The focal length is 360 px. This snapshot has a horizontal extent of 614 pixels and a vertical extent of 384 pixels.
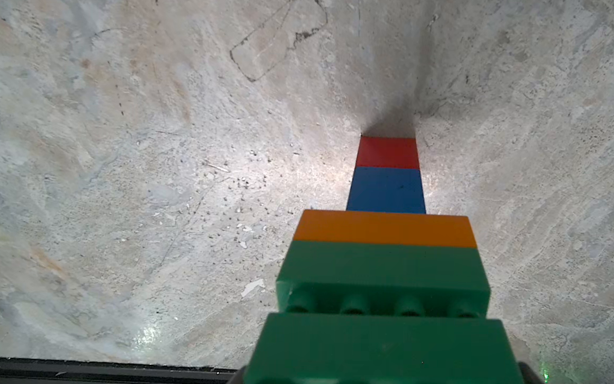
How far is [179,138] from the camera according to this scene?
0.229 m

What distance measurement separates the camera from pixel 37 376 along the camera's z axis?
0.359m

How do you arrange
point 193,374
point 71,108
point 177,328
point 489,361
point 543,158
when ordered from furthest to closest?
point 193,374 > point 177,328 > point 71,108 > point 543,158 > point 489,361

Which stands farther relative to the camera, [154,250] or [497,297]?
[154,250]

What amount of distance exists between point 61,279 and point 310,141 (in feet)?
0.705

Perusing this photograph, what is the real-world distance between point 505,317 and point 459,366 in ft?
0.675

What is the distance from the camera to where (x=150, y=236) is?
0.268 metres

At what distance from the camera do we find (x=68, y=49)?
218 mm

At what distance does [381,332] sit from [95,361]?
32.9 centimetres

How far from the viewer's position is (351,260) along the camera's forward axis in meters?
0.113

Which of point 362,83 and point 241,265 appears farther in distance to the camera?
point 241,265

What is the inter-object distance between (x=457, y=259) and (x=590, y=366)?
25.2cm

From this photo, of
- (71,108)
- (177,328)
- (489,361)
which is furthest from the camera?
(177,328)

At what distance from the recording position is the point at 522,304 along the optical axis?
0.771ft

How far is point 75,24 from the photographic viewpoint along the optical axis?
0.690 ft

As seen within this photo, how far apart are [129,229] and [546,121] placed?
27.1cm

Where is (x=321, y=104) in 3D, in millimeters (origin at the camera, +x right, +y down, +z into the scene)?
(10, -46, 201)

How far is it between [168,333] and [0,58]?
197 millimetres

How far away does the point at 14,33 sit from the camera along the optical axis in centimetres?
22.0

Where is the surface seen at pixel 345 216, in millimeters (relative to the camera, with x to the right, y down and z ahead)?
(15, 8, 134)

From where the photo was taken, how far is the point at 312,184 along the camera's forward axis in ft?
0.739

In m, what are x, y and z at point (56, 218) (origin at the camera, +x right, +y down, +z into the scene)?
(-0.160, 0.015, 0.275)

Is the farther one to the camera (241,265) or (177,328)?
(177,328)
